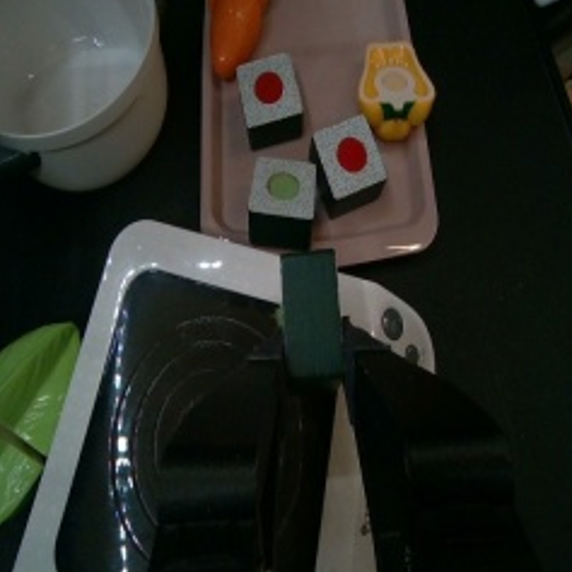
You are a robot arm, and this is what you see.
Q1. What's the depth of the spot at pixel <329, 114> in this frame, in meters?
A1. 0.277 m or so.

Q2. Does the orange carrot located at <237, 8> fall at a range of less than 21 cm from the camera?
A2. No.

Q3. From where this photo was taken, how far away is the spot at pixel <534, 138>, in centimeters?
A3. About 27.3 cm.

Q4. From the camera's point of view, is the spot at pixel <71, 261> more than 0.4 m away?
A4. No.

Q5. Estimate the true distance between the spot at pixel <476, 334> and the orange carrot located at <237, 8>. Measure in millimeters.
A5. Around 236 mm.

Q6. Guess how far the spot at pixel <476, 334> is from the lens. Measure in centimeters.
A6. Estimated at 23.4 cm.

